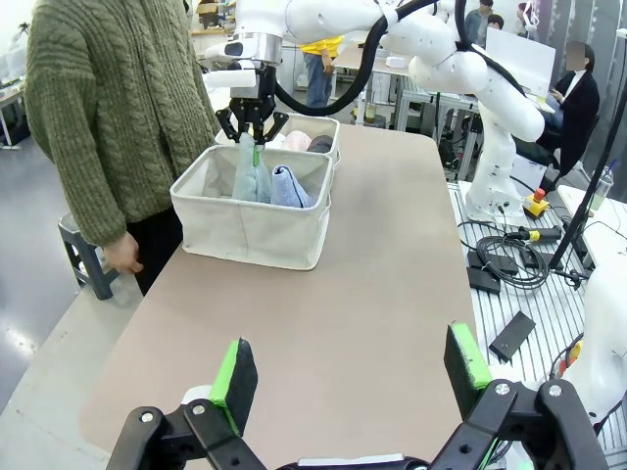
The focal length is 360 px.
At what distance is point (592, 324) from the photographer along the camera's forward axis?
0.383m

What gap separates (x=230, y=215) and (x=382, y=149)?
0.657 metres

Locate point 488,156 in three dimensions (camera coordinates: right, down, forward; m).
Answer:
(0.554, -0.264, 1.004)

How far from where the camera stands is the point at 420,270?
68.0cm

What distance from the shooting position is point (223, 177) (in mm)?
818

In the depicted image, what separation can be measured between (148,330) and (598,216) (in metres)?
1.397

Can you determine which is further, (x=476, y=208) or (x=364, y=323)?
(x=476, y=208)

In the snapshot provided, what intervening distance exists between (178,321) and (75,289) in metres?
1.631

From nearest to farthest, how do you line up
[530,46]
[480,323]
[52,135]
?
[52,135] → [480,323] → [530,46]

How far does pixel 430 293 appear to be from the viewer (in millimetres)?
637

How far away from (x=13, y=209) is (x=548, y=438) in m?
3.515

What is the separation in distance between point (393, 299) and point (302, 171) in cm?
34.1

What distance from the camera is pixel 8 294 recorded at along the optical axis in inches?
64.24

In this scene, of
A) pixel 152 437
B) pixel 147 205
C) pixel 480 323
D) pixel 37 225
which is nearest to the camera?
pixel 152 437

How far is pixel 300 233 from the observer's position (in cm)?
61.0

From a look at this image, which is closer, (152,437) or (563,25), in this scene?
(152,437)

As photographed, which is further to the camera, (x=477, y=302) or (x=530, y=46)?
(x=530, y=46)

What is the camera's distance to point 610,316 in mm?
348

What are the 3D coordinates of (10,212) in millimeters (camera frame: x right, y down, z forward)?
(-2622, -234, 2271)

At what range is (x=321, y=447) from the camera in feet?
1.367

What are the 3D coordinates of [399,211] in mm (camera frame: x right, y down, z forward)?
(208, -69, 833)

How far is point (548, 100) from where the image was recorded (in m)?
2.038

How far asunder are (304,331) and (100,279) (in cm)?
146.4
